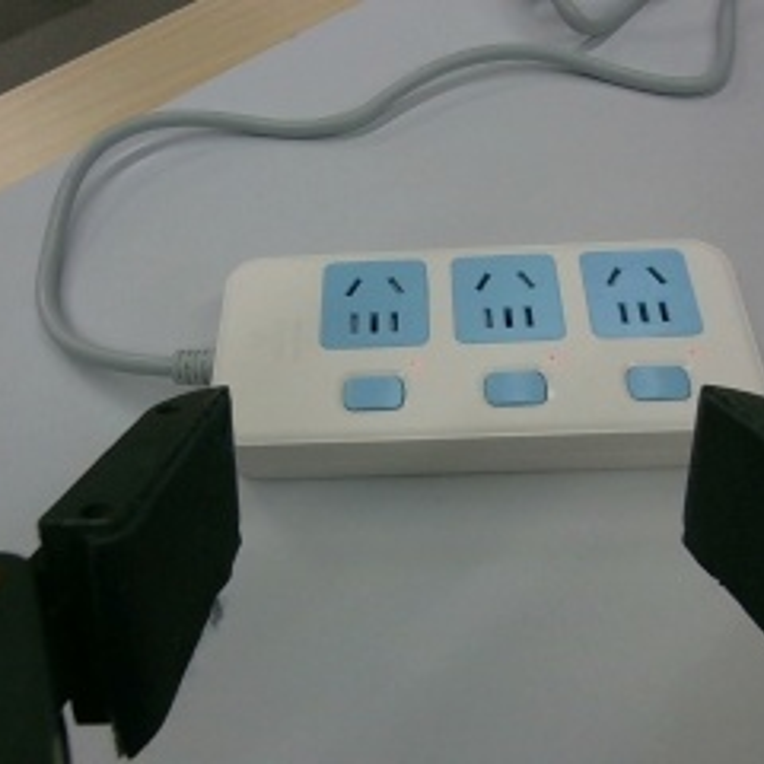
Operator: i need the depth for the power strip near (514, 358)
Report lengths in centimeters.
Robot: 20.8
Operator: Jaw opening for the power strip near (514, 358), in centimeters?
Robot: 7.2
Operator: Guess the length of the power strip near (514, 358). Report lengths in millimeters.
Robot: 163
